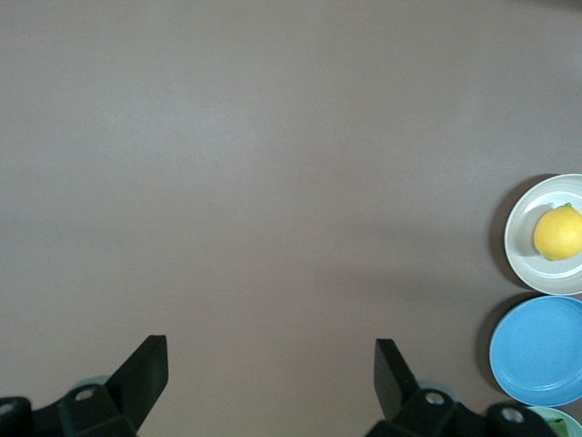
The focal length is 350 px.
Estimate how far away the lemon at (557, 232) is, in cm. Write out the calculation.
Physical span ≈ 7.9 cm
Edge pixels: (557, 208), (557, 259)
Span in pixels = 259 - 208 = 51 px
Depth = focal length * physical span / span in pixels = 350 * 7.9 / 51 = 54.2 cm
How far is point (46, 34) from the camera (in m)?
0.561
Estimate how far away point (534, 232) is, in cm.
56.1
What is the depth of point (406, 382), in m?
0.116
